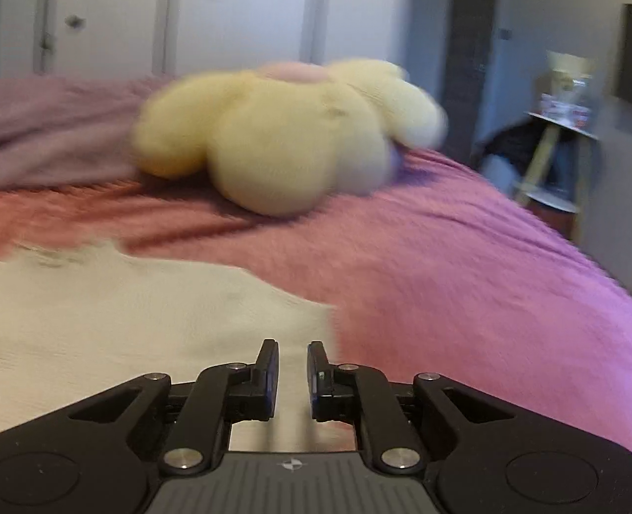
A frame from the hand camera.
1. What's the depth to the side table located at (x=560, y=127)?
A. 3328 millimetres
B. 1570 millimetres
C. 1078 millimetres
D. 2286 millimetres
B
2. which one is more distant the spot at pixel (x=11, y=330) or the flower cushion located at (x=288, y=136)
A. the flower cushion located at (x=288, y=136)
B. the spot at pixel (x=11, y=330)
A
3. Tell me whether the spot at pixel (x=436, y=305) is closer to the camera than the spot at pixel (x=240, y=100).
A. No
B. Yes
B
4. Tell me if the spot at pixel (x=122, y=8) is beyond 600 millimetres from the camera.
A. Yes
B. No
A
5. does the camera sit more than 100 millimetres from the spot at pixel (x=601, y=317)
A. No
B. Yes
B
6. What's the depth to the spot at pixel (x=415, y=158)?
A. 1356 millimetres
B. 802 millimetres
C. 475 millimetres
B
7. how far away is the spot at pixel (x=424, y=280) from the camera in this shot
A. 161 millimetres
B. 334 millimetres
B
